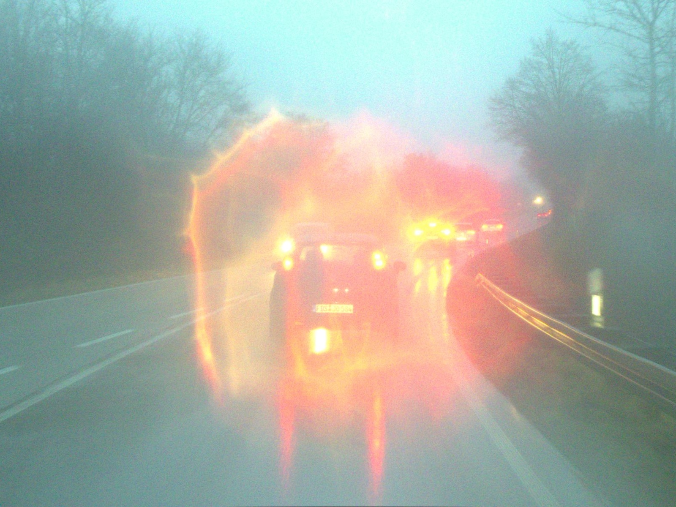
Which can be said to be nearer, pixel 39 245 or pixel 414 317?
pixel 414 317

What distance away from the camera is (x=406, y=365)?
17.3 m

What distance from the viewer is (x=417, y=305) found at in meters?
17.4

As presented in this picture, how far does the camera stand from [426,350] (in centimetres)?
1725

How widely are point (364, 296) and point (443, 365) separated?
1.96 m

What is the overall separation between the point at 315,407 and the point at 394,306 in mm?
1514

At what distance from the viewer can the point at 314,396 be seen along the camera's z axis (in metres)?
17.3

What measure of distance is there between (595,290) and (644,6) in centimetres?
1788

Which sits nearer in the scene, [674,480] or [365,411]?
[674,480]

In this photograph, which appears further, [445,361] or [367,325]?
[367,325]

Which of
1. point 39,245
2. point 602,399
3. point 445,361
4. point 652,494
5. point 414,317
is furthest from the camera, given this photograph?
point 39,245

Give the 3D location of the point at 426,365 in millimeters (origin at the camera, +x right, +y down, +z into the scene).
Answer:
(1057, 1326, 17265)

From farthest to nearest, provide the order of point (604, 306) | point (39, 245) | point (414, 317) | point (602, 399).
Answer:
1. point (39, 245)
2. point (414, 317)
3. point (604, 306)
4. point (602, 399)

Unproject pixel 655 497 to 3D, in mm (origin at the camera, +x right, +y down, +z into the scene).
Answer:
(1815, 1387, 8283)

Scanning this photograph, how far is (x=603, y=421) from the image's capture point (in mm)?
11681

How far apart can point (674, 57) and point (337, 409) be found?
546 inches

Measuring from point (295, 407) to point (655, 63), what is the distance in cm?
1562

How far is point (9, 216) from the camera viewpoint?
40.1 metres

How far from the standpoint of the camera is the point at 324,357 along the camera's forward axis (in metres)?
17.4

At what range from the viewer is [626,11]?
30.0 m

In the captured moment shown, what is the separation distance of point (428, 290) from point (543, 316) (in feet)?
14.1

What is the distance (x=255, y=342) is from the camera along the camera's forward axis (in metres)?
17.2

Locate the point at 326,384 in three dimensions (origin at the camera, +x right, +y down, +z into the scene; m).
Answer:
(-0.13, 1.56, 17.31)
